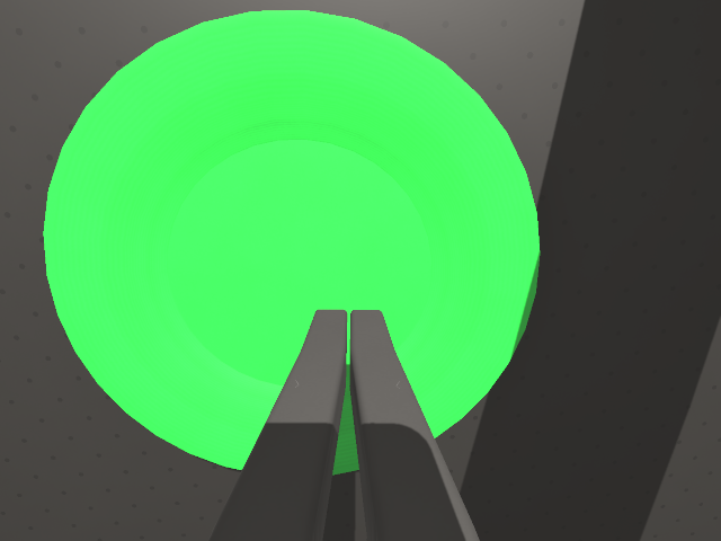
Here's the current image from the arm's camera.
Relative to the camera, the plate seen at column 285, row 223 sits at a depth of 182mm.
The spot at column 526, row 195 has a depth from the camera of 172mm.
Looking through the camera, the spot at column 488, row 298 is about 189mm away.
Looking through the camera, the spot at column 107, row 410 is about 211mm away.
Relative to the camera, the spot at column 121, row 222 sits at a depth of 172mm.
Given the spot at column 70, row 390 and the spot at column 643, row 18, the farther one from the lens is the spot at column 70, row 390.
